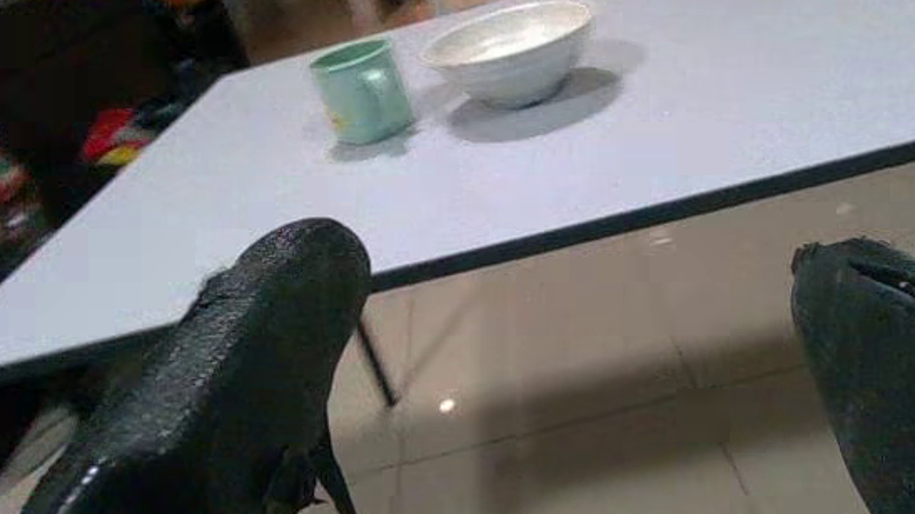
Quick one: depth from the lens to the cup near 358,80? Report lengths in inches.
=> It's 22.7 in away.
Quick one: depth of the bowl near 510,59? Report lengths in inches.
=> It's 21.1 in away.
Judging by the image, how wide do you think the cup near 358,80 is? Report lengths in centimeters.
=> Looks like 6.6 cm.
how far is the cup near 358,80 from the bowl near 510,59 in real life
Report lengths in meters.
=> It's about 0.135 m.
